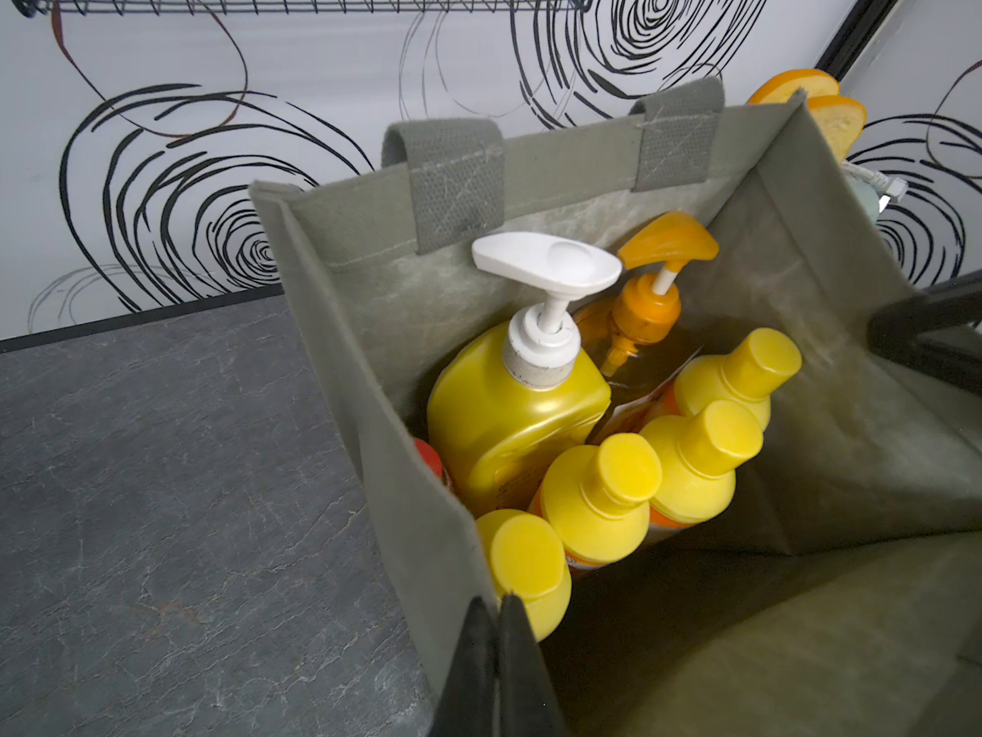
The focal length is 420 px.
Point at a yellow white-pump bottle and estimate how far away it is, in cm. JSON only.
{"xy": [520, 395], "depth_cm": 20.5}
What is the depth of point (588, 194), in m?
0.183
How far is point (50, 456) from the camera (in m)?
0.376
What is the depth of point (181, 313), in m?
0.471
